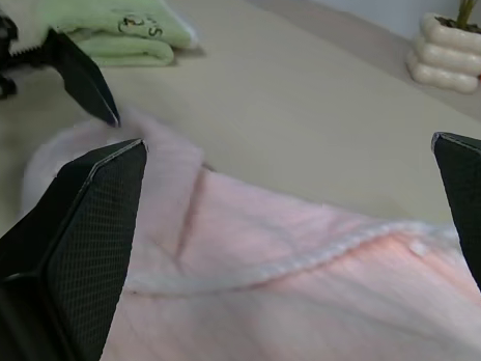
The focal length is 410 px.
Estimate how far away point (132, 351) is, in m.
0.171
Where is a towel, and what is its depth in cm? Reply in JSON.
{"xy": [123, 24], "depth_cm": 41.5}
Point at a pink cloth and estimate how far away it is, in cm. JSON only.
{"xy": [252, 280], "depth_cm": 21.0}
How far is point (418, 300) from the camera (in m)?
0.224
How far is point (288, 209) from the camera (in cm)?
26.6
